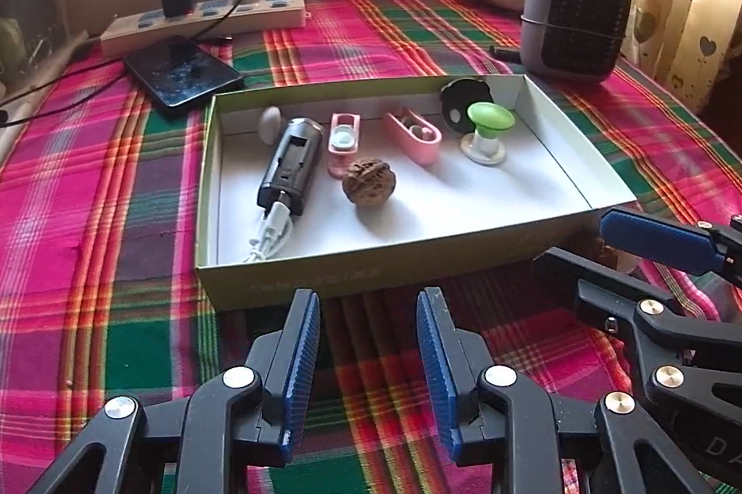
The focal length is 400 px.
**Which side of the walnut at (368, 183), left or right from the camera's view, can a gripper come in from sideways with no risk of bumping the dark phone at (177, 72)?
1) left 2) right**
2)

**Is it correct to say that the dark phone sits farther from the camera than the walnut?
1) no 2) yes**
2)

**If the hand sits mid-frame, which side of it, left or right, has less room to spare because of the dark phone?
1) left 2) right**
1)

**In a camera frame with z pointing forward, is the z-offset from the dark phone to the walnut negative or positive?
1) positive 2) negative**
2)

